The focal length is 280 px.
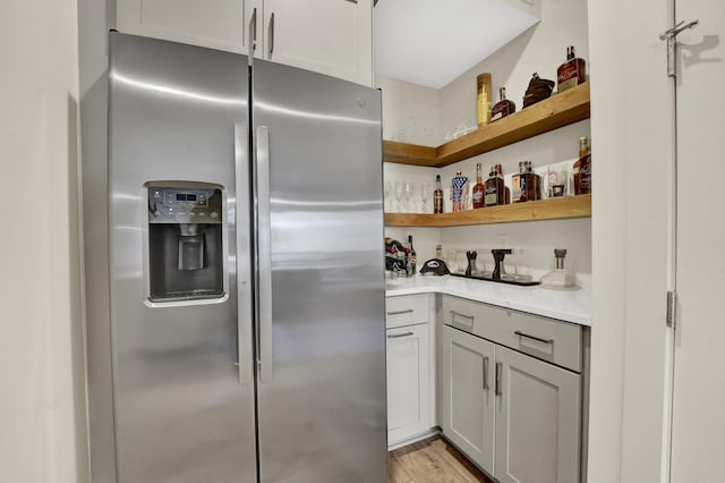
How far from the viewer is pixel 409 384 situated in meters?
1.56

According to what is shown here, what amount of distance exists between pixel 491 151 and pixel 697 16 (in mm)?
1333

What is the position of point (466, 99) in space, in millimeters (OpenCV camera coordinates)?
(775, -1063, 2105)

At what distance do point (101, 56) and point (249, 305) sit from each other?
3.01 ft

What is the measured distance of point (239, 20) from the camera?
106cm

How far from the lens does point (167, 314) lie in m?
0.82

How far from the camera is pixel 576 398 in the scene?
97 cm

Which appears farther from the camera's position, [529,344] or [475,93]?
[475,93]

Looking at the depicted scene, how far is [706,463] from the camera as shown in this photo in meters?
0.63

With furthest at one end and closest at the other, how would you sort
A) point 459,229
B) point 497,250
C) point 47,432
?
point 459,229
point 497,250
point 47,432

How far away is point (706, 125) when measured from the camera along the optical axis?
607 millimetres

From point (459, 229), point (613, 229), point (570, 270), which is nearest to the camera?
point (613, 229)

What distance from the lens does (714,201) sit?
0.60 m

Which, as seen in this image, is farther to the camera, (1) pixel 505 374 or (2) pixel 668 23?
(1) pixel 505 374

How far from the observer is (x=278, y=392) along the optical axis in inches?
37.6

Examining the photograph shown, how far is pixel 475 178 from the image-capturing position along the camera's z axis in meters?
2.06

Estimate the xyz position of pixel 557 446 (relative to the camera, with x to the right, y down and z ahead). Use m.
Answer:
(0.71, 0.74, 1.03)

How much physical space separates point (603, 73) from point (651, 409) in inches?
35.3

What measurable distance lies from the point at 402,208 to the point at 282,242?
137cm

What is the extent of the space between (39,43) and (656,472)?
1.73m

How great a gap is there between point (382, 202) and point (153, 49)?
867 millimetres

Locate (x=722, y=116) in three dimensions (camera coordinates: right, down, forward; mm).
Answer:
(748, -260, 585)

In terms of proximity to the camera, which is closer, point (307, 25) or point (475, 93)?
point (307, 25)
